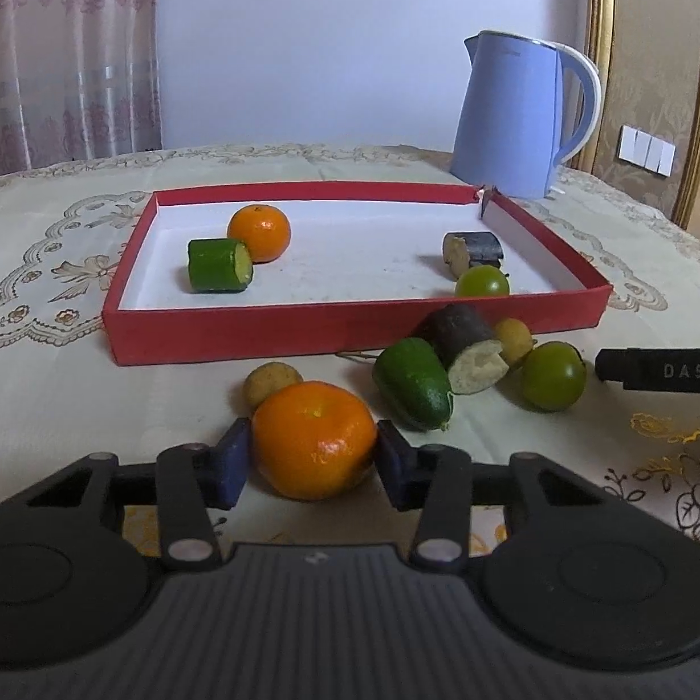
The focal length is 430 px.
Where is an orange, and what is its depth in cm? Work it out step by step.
Location: (313, 433)
Edge pixels: (252, 440), (375, 440)
Span in pixels = 375 − 252 = 123 px
True span ≈ 3.9 cm
Distance from the camera = focal length × true span / span in pixels = 430 × 3.9 / 123 = 13.6 cm
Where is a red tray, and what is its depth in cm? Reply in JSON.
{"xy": [361, 271], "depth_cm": 29.5}
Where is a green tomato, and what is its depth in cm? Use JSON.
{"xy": [554, 374], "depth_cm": 18.1}
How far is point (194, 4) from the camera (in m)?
0.961
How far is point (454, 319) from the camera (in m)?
0.200
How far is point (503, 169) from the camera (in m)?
0.506
